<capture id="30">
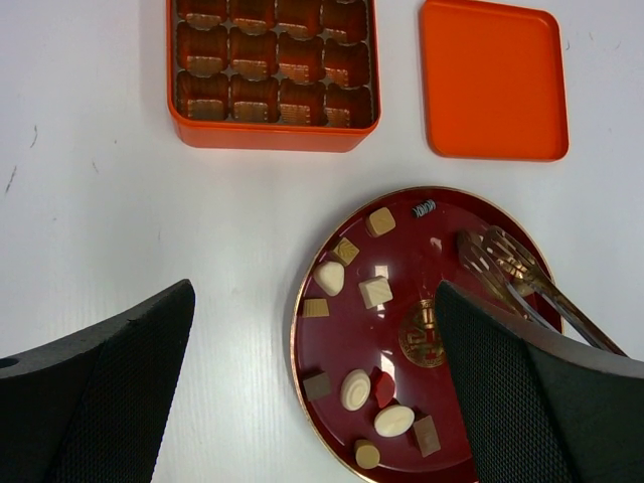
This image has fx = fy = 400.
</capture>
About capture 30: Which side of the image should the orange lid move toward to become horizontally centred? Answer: Left
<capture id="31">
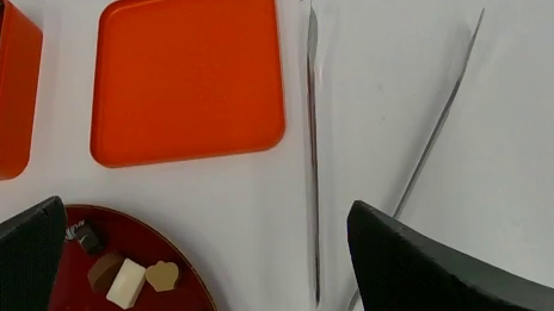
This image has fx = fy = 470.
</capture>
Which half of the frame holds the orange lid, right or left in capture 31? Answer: Left
